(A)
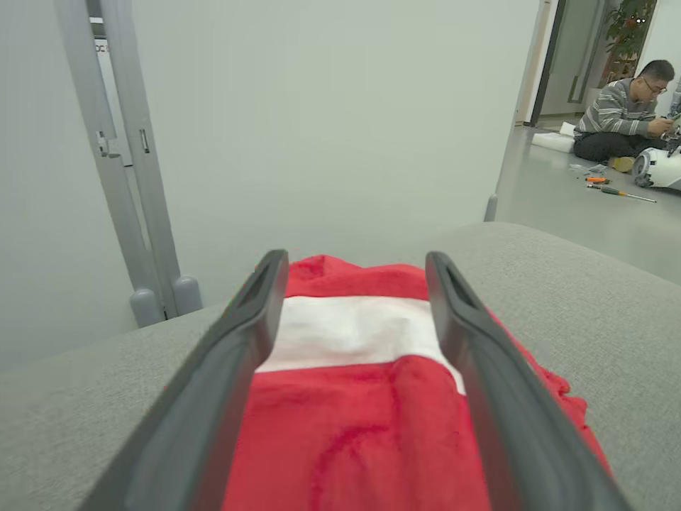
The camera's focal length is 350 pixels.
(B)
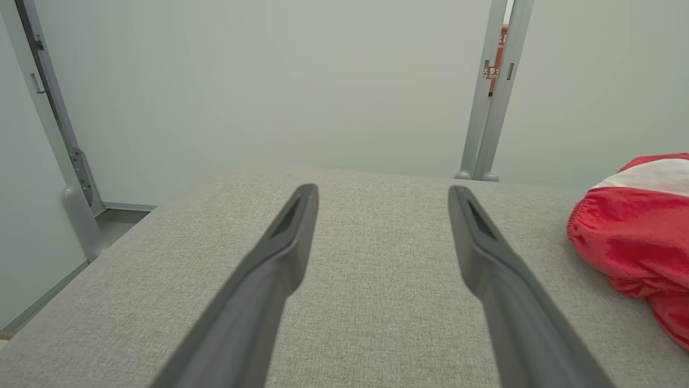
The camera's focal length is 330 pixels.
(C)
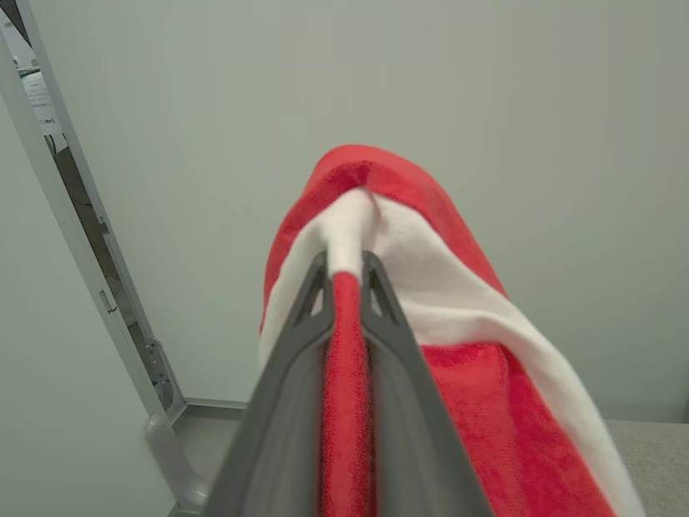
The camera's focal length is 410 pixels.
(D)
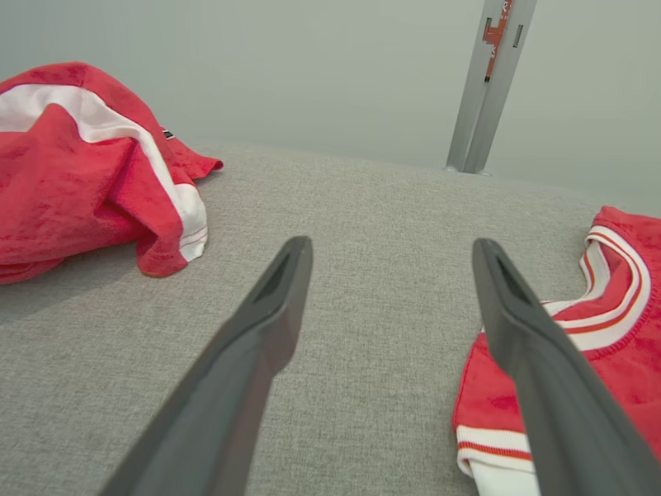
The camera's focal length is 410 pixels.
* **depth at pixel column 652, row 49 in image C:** 43.2 centimeters
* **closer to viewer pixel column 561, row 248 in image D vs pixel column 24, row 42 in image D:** pixel column 561, row 248 in image D
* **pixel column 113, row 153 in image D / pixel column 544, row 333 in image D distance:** 26.2 centimeters
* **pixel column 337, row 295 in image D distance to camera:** 25.3 centimeters
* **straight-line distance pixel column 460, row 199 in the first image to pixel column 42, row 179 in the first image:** 89.8 centimeters
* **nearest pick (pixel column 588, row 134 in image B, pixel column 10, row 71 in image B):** pixel column 10, row 71 in image B
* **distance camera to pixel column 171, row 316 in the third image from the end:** 26.6 centimeters
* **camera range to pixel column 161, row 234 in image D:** 24.7 centimeters
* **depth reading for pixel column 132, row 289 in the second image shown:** 29.4 centimeters
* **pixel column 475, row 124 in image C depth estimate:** 51.1 centimeters
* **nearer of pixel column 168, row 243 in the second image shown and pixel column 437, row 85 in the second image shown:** pixel column 168, row 243 in the second image shown
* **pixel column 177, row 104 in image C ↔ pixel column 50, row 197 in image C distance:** 23.8 centimeters
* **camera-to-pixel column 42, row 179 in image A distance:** 45.2 centimeters
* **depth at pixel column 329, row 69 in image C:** 52.7 centimeters
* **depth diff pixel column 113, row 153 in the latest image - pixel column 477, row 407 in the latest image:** 6.8 centimeters
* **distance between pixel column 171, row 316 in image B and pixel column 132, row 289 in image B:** 5.7 centimeters
